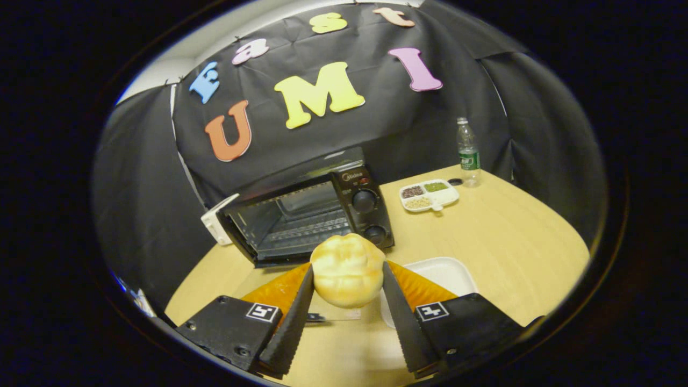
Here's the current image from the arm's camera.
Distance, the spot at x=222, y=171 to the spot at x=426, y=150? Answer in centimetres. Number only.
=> 101.4
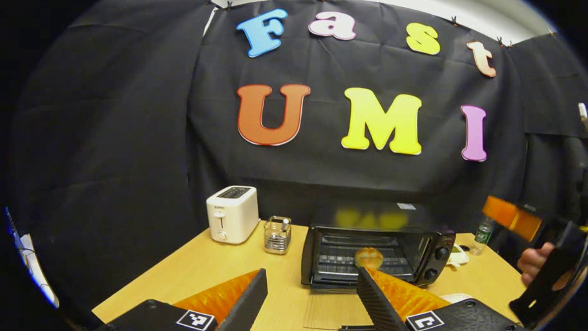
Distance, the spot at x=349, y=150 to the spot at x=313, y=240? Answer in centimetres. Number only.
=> 49.3
